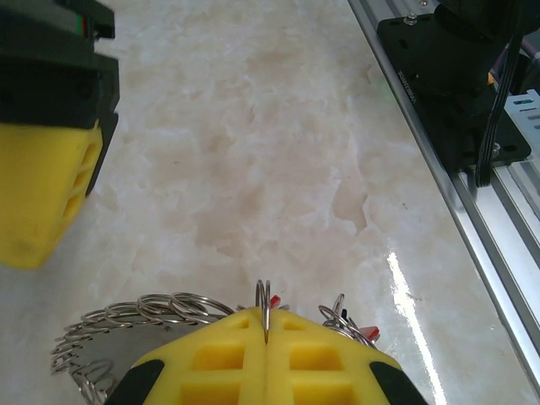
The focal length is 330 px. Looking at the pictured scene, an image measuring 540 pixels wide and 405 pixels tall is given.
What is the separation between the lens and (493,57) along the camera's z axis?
0.257 metres

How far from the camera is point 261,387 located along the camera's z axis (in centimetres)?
5.7

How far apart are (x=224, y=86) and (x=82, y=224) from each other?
0.185 metres

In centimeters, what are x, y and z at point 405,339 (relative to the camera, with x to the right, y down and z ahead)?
(9.0, 8.6, 21.1)

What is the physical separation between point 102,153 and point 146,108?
0.677 ft

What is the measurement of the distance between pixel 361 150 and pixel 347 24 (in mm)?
181

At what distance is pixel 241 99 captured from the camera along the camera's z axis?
12.71 inches

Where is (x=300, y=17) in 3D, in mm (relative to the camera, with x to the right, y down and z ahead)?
(43, -219, 385)

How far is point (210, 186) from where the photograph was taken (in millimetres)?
276

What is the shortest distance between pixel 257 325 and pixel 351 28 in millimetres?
381

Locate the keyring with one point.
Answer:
(154, 308)

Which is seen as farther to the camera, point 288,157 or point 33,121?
point 288,157

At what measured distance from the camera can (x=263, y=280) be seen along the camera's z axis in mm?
235

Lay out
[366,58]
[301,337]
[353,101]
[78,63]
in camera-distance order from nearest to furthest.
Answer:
[301,337], [78,63], [353,101], [366,58]

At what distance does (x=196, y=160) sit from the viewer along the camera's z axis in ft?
0.951

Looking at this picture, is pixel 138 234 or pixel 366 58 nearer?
pixel 138 234

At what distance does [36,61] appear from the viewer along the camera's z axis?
81 mm

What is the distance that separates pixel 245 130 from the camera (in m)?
0.304
